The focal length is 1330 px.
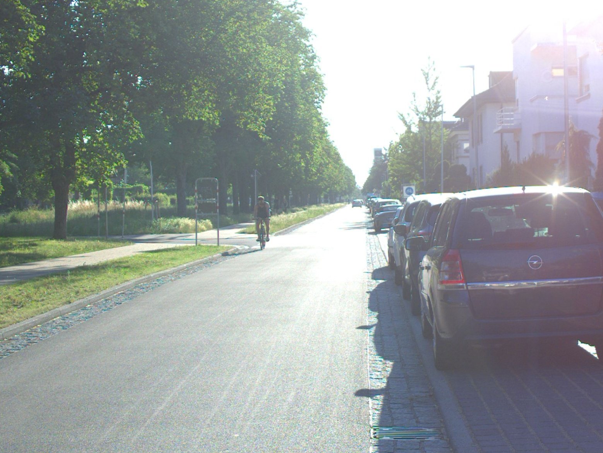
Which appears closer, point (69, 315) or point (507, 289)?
point (507, 289)

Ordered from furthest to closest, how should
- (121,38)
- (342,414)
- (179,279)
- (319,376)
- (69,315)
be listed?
(121,38), (179,279), (69,315), (319,376), (342,414)

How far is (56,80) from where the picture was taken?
132 ft

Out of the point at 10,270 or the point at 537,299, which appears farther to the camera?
the point at 10,270

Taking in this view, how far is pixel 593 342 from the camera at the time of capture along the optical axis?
1134 cm

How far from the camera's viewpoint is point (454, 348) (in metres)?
11.9

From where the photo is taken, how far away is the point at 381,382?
11.8 metres

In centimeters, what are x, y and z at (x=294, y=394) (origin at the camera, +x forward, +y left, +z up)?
(1087, 5, -136)

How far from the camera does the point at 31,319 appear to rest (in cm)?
1746

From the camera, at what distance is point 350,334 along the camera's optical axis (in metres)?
15.7

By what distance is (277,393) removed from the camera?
11.0m

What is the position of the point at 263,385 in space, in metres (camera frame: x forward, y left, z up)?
(11.43, 0.33, -1.36)

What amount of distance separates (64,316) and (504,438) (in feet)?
34.6

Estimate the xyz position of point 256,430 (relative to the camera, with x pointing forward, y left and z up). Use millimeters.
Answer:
(9220, 315, -1406)

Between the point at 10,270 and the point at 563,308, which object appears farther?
the point at 10,270

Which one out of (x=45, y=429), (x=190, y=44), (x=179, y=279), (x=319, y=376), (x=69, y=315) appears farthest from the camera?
(x=190, y=44)

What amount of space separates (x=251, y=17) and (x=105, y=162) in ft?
24.2

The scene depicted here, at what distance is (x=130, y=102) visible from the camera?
4219 centimetres

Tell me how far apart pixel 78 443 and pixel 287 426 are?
1.57m

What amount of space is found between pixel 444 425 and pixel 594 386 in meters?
2.02

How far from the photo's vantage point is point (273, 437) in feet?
29.5

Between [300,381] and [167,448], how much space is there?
10.8 ft

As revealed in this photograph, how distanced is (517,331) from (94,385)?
368 cm
